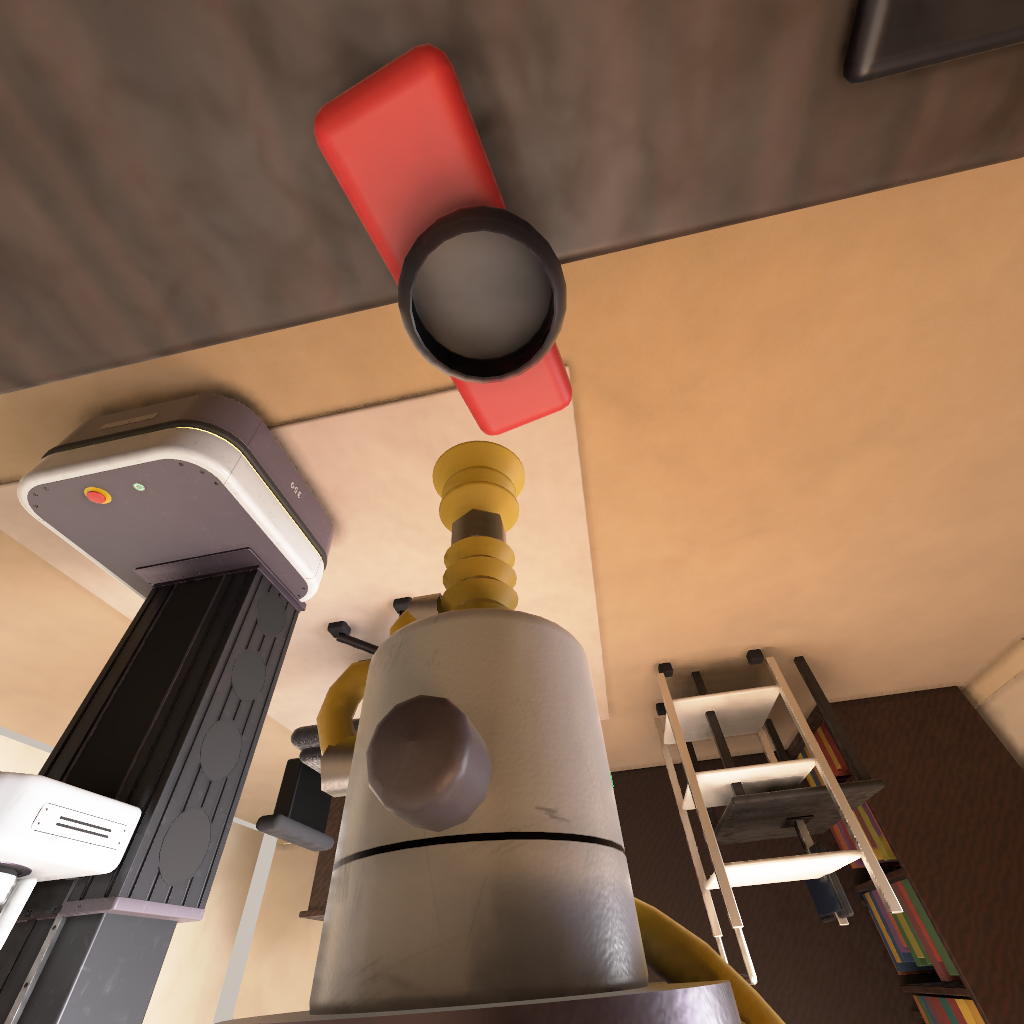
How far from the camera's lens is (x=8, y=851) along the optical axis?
0.599 m

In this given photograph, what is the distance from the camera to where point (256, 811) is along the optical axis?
3.485 meters

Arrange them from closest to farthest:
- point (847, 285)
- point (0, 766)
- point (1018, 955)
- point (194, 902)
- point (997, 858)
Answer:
point (194, 902) → point (847, 285) → point (1018, 955) → point (997, 858) → point (0, 766)

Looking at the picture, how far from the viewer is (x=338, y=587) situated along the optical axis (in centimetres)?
162.4

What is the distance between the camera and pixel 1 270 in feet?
0.780

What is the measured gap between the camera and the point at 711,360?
1124mm

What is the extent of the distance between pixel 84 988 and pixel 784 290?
1.729m

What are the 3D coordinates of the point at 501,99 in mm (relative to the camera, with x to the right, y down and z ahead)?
(-5, -183, 204)

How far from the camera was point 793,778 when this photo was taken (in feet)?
6.397

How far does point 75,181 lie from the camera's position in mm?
214

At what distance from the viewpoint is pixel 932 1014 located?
2193 mm

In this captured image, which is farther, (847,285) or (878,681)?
(878,681)

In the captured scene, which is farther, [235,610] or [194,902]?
[235,610]

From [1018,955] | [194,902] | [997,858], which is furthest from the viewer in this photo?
[997,858]

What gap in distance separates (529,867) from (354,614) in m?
1.833

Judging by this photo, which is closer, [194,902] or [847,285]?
[194,902]

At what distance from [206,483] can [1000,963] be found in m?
3.409

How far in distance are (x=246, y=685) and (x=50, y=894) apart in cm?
40.0

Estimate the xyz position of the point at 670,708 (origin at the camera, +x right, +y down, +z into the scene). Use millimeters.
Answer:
(703, 871, 2029)

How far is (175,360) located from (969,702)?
389.9 cm

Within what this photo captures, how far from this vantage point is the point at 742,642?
211.9 cm

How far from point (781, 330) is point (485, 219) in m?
1.152

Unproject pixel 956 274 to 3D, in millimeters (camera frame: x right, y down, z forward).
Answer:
(986, -527, 1016)
